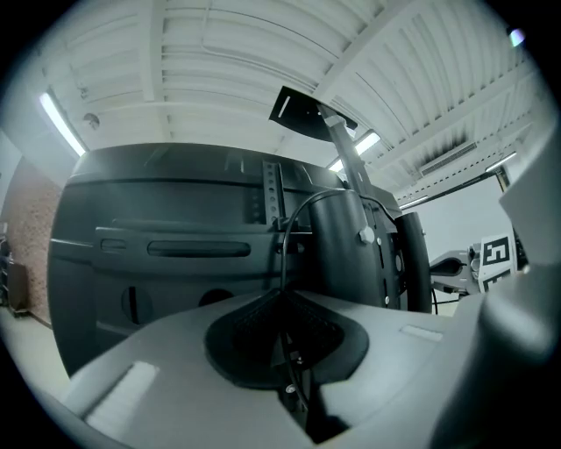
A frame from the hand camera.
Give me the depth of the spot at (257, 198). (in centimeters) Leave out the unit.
21.7
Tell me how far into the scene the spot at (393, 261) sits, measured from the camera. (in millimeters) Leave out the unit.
185
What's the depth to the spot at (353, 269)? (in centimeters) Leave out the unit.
8.4
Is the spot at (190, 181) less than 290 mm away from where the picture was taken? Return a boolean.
True
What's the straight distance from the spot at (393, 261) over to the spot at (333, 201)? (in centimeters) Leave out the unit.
19.8
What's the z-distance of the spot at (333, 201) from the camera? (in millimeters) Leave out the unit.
97
